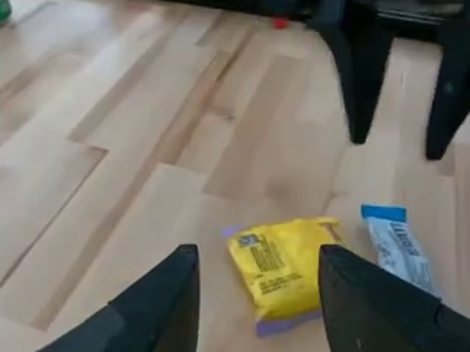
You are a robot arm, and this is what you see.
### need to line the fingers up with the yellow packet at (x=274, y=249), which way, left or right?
Right

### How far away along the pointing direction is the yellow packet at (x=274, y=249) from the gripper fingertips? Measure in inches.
6.2in

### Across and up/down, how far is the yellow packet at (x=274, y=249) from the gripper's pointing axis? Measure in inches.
Right: 0.9in, then down: 3.1in

